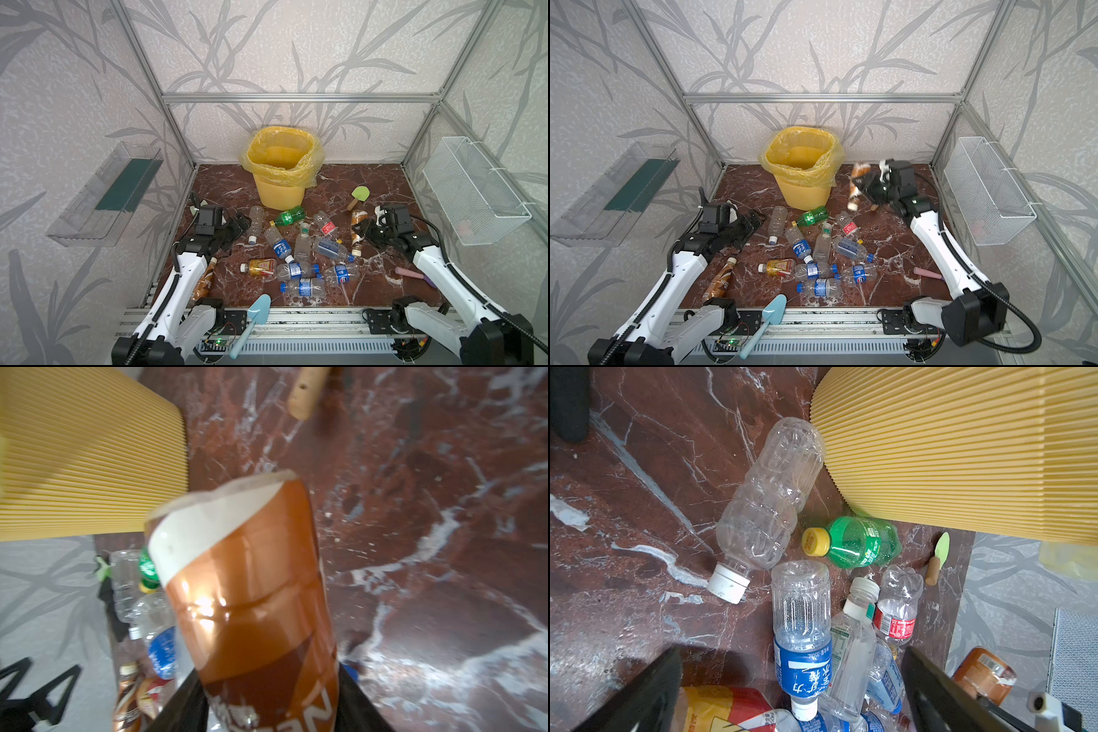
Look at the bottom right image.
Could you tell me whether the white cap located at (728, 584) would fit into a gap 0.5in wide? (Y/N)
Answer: N
